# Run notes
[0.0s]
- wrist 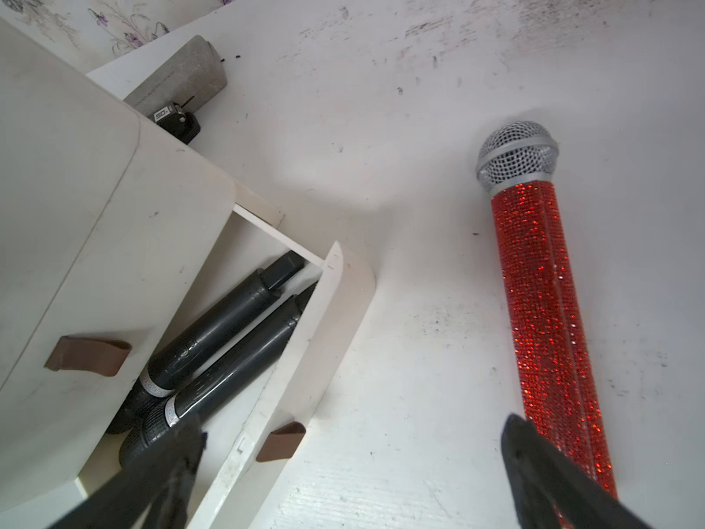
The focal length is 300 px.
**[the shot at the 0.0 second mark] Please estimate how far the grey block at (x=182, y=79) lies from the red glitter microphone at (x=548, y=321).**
44.7 cm

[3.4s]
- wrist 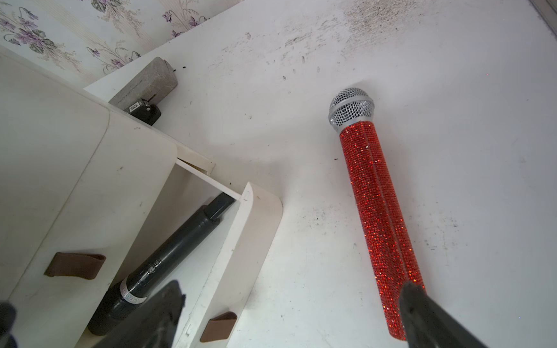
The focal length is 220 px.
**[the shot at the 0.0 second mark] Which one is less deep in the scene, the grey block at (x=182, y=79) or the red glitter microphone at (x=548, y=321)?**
the red glitter microphone

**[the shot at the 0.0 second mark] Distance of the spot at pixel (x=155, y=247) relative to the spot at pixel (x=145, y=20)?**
51.2 cm

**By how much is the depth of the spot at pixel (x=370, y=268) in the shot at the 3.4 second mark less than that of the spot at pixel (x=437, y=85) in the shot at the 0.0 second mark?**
5.7 cm

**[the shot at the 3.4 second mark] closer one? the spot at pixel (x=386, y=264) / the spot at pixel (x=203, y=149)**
the spot at pixel (x=386, y=264)

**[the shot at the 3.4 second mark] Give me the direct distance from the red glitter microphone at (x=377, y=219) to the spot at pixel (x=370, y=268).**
5.7 cm

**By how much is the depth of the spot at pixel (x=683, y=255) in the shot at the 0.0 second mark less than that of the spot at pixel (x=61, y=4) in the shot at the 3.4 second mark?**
27.2 cm

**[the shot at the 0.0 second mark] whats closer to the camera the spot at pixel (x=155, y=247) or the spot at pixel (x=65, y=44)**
the spot at pixel (x=155, y=247)

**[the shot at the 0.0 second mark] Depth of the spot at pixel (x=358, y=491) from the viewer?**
23.0 cm

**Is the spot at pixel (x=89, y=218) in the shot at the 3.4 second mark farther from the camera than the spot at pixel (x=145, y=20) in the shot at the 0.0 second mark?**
no

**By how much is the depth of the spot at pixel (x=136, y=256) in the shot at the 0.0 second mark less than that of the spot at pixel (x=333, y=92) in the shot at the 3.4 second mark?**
10.9 cm

